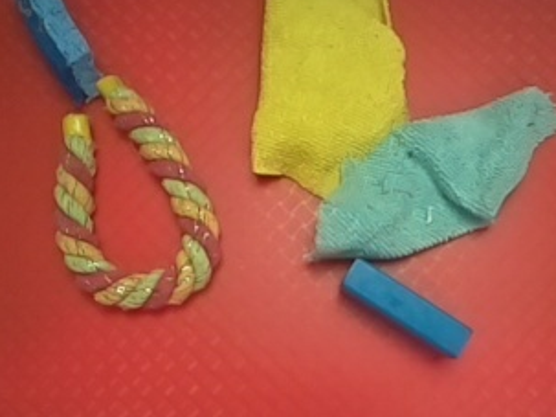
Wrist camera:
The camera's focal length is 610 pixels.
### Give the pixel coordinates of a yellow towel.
[320, 41]

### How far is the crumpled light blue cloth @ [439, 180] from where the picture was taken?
Somewhere near 0.287 m.

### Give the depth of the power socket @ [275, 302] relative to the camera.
I'd need a view that shows the power socket, and this one doesn't.

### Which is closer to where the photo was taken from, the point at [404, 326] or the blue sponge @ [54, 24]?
The point at [404, 326] is closer.

